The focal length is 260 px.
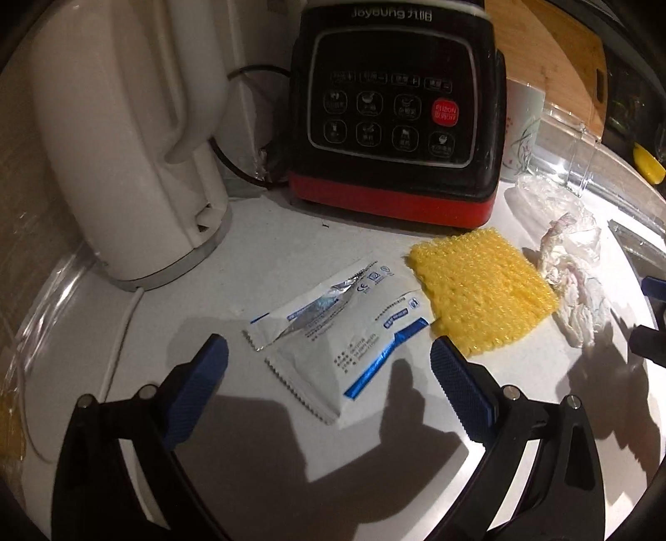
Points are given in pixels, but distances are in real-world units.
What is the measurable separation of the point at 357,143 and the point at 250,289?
0.423ft

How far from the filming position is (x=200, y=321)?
15.7cm

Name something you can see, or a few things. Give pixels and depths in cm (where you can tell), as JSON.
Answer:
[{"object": "yellow foam net", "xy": [478, 287]}, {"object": "white kettle", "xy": [125, 166], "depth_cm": 11.5}]

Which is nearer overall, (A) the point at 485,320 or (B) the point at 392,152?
(A) the point at 485,320

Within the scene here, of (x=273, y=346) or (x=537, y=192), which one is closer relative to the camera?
(x=273, y=346)

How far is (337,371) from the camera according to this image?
12.0cm

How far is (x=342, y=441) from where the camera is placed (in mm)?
104

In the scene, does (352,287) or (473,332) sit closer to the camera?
(473,332)

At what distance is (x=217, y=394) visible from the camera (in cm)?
12.3

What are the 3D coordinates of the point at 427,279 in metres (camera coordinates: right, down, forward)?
(0.063, 0.005, 0.155)

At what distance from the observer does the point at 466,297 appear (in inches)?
5.38

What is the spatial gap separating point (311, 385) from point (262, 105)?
0.246 metres

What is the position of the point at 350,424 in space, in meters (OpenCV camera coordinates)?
(0.011, 0.075, 0.110)

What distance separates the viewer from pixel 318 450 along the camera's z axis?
102 millimetres

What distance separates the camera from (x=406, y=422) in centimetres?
10.8

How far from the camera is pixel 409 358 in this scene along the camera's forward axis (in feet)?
0.431

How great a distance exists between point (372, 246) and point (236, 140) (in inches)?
6.62

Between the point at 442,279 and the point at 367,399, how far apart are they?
0.280 ft
